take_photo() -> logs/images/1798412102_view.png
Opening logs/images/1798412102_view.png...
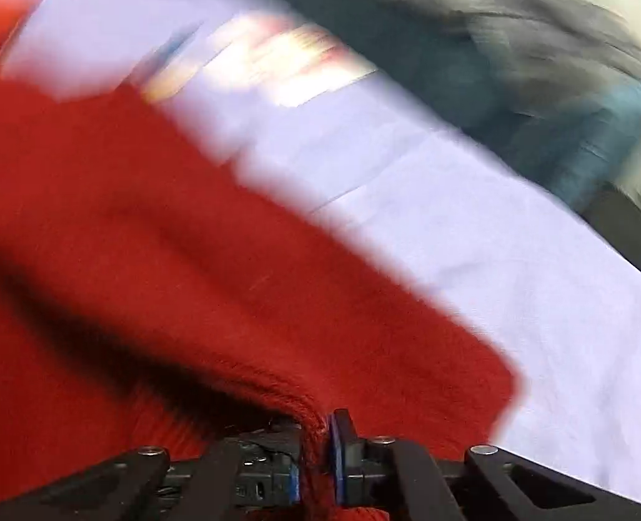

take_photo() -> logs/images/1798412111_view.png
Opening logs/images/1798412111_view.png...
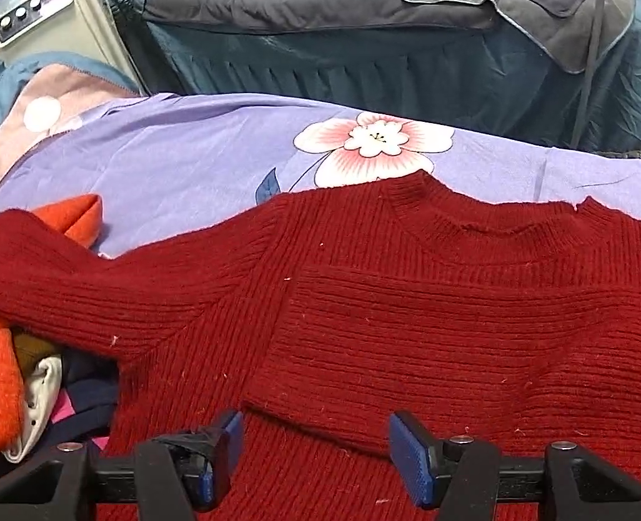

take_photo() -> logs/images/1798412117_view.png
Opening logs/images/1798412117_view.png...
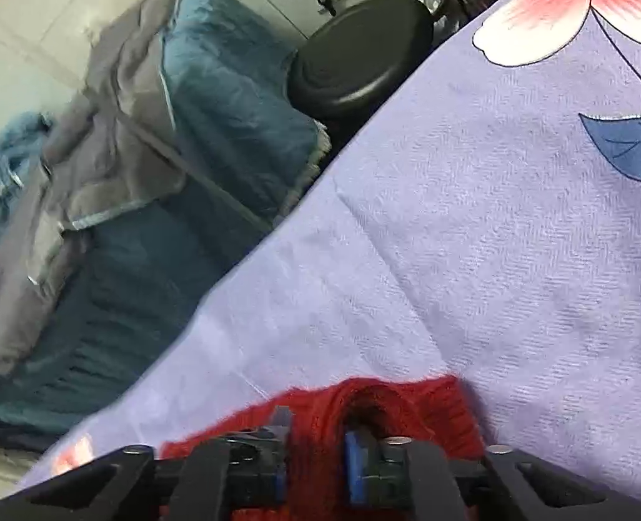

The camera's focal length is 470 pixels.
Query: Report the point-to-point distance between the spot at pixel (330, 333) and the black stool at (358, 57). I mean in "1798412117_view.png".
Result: 73.1 cm.
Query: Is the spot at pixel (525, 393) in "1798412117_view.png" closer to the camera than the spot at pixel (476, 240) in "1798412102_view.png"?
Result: Yes.
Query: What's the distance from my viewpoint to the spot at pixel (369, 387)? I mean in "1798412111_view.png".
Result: 29.5 cm.
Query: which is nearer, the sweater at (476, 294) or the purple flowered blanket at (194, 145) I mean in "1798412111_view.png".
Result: The sweater.
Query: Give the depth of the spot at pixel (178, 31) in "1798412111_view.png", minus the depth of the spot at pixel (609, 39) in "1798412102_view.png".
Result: 65.8 cm.
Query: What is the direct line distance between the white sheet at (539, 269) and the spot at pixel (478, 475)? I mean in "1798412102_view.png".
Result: 30.0 cm.
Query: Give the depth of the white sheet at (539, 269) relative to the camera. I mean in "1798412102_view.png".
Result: 33.9 cm.
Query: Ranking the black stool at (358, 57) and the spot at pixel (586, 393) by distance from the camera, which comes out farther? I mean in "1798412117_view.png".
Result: The black stool at (358, 57).
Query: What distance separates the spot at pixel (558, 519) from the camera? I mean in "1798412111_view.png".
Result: 5.6 cm.
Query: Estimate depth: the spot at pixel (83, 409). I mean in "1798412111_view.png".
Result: 31.5 cm.
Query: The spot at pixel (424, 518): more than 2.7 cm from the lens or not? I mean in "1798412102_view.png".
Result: Yes.
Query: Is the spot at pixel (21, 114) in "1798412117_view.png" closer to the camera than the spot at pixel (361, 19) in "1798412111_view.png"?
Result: No.
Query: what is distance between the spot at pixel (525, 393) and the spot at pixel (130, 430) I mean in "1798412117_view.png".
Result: 34.3 cm.
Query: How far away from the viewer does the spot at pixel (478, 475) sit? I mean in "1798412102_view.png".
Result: 7.7 cm.
